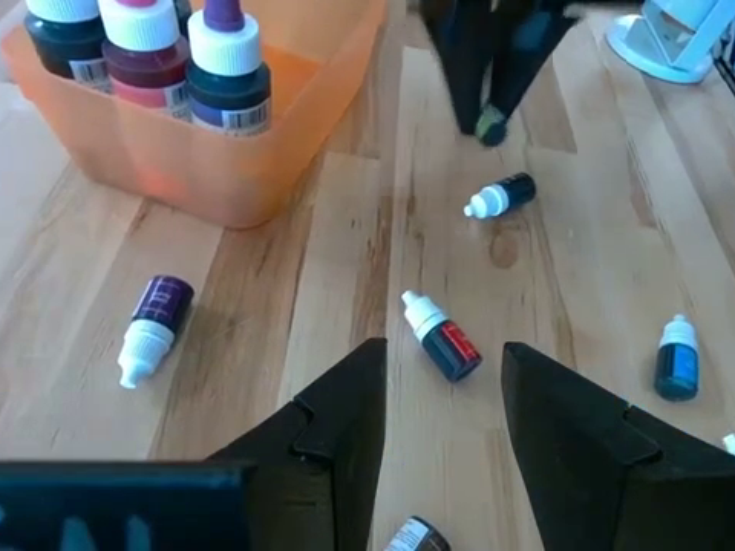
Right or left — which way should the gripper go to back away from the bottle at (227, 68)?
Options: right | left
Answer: right
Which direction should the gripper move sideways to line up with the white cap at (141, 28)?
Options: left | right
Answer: left
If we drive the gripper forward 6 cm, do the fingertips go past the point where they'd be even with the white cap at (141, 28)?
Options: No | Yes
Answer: No
